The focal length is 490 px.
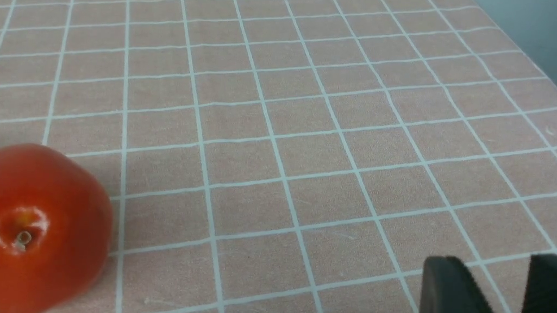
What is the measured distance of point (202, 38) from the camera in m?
0.399

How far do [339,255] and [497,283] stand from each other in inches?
3.17

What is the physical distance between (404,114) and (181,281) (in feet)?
0.622

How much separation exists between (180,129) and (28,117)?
0.098m

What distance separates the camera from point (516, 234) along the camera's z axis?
0.267 metres

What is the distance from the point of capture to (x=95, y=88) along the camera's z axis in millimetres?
349

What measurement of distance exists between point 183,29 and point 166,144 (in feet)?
0.454

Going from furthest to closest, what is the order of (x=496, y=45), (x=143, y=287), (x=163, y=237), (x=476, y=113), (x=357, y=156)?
1. (x=496, y=45)
2. (x=476, y=113)
3. (x=357, y=156)
4. (x=163, y=237)
5. (x=143, y=287)

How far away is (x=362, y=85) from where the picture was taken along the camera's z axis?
1.188ft

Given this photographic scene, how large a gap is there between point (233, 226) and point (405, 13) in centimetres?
27.5

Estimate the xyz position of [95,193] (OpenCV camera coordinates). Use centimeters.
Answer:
(-7.8, 1.6, 21.5)

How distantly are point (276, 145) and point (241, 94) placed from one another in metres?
0.057

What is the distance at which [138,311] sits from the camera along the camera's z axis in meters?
0.229

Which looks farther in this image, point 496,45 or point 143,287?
point 496,45

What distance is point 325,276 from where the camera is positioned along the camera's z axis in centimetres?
24.4

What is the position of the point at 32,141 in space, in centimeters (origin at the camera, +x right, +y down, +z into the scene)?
(-15.0, -0.9, 31.0)

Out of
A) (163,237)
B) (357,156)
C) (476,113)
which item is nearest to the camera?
(163,237)

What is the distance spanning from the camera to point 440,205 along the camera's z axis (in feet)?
0.919

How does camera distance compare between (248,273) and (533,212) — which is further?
(533,212)

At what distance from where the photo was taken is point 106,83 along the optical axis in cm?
35.4

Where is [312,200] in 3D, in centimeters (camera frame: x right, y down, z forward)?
(2.0, 2.5, 28.1)

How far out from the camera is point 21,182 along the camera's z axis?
193 mm

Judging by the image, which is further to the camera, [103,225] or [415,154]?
[415,154]
